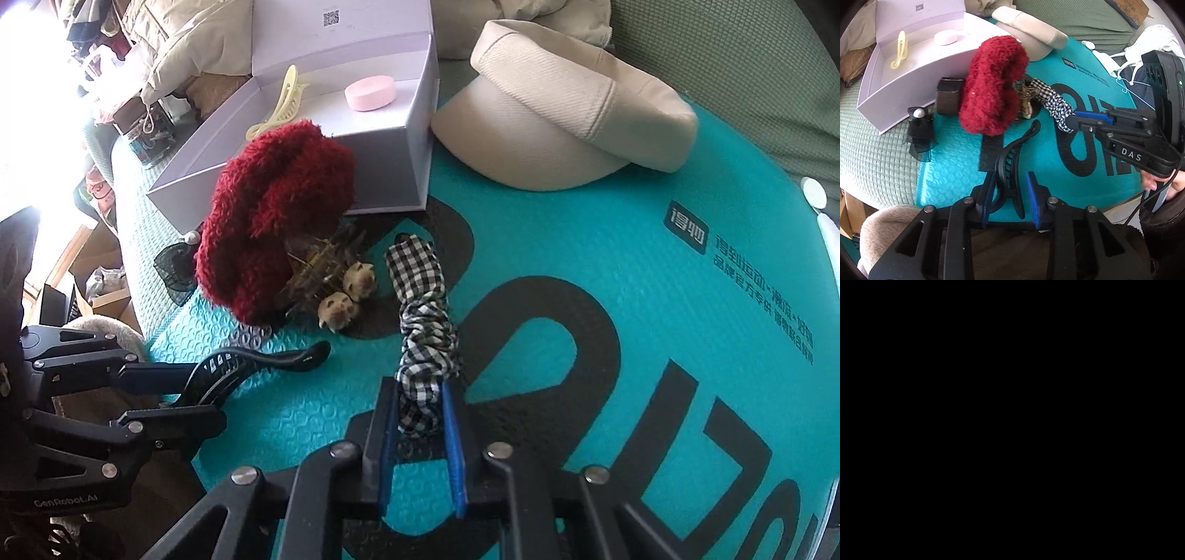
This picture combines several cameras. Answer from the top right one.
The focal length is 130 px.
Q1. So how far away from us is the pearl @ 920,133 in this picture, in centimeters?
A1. 9.8 cm

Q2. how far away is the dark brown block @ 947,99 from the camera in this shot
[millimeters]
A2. 116 mm

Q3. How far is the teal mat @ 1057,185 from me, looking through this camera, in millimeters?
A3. 147 mm

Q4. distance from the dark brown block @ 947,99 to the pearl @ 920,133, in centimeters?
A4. 4.2 cm

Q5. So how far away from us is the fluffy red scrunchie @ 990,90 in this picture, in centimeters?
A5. 9.8 cm

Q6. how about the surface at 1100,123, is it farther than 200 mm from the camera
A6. no

